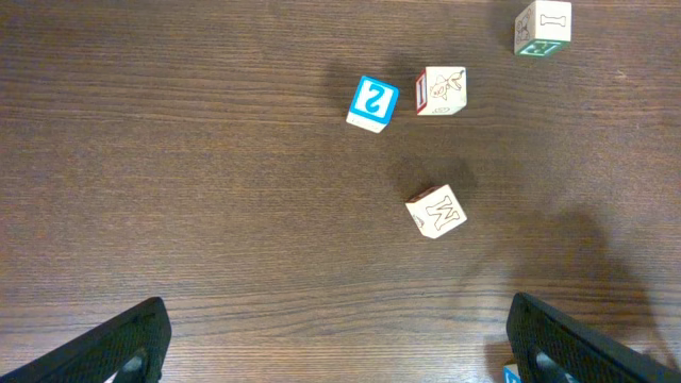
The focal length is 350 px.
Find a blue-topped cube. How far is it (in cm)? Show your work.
Position in the image: (372, 106)
Opposite edges: (364, 127), (381, 81)
Span in pixels = sqrt((381 - 364)^2 + (127 - 81)^2) = 49 px
True span ≈ 3.6 cm
Depth = focal length * true span / span in pixels = 350 * 3.6 / 49 = 25.7 cm
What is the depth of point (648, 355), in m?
0.291
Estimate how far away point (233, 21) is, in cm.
28.0
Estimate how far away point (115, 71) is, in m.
0.272
